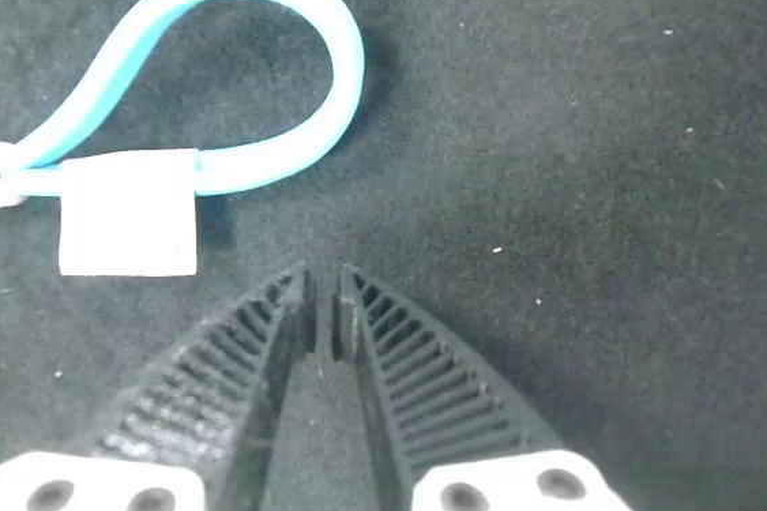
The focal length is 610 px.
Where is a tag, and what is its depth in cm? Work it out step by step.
Pixel: (130, 213)
Endpoints: (61, 212), (195, 212)
Apparent size = 195 - 61 = 134 px
Physical size ≈ 2.9 cm
Distance from the camera = focal length * physical size / apparent size = 610 * 2.9 / 134 = 13.2 cm
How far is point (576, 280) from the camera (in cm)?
13.3
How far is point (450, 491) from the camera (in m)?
0.07
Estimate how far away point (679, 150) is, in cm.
13.3
